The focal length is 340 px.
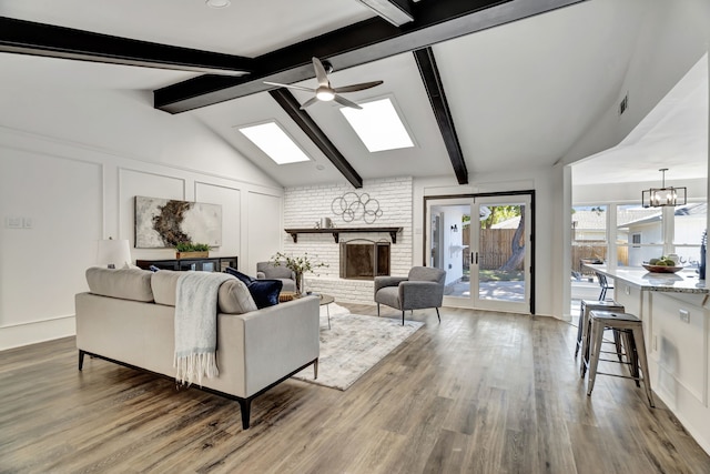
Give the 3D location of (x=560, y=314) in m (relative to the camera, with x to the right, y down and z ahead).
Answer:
(3.16, 1.19, 5.19)

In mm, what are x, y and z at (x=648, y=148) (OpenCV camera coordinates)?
(3244, -981, 3738)

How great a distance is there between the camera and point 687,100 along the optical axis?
8.19 ft

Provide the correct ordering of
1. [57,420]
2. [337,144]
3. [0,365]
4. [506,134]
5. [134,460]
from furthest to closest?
[337,144], [506,134], [0,365], [57,420], [134,460]

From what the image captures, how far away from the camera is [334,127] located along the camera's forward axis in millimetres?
5359

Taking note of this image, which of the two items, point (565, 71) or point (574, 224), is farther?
point (574, 224)

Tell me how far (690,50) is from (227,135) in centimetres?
601

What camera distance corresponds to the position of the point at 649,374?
9.15 ft

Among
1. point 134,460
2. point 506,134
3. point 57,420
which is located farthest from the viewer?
point 506,134

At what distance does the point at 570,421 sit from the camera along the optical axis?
2281mm

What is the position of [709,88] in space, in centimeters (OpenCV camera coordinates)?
(215, -90, 205)

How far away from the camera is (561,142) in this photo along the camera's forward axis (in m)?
4.73

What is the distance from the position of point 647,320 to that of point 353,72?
13.0 feet

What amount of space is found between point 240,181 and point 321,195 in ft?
5.50

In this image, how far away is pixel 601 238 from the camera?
6469 mm

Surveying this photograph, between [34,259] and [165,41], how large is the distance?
2889 mm

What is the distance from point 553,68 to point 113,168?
5.51m

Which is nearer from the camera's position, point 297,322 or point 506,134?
point 297,322

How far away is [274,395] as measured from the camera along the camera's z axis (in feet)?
8.67

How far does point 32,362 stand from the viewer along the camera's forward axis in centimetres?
328

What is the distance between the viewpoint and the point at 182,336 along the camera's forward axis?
90.1 inches

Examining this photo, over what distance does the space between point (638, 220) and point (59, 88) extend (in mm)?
9111

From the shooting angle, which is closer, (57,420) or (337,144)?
(57,420)
